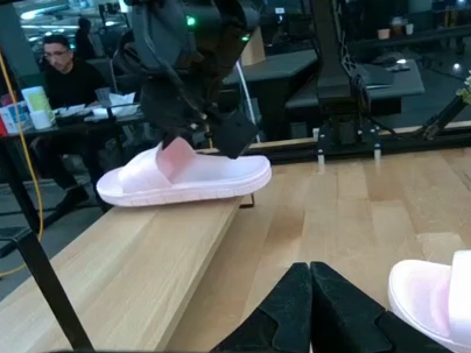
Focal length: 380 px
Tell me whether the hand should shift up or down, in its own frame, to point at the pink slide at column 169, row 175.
Down
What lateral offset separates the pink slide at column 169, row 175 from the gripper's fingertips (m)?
0.158 metres left
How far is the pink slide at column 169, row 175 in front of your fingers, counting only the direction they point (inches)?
Approximately 16.2 inches
